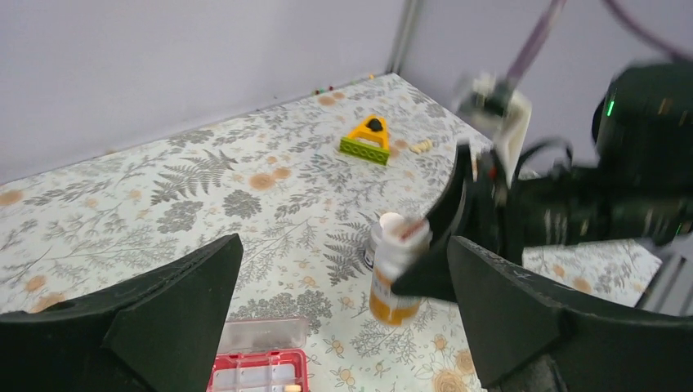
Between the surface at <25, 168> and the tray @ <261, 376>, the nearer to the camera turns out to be the tray @ <261, 376>.
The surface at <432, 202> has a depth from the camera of 25.0 in.
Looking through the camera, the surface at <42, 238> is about 18.4 in away.
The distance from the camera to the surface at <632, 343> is 2.1 in.
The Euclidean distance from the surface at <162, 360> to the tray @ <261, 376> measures 13.7 in.
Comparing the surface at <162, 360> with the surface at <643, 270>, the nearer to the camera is the surface at <162, 360>.
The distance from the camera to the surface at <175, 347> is 3.7 in.
